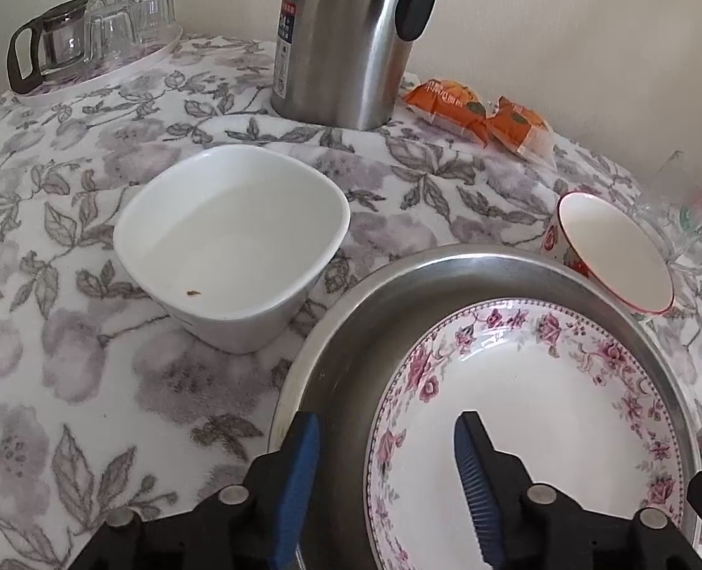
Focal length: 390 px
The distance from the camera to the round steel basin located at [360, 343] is 15.8 cm.
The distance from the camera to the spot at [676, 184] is 25.9 cm.
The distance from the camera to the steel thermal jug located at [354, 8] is 25.4 cm.
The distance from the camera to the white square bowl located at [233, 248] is 24.4 cm.
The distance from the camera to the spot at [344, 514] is 11.4 cm.
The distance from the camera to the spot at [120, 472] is 15.3 cm.
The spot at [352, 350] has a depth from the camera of 15.5 cm.
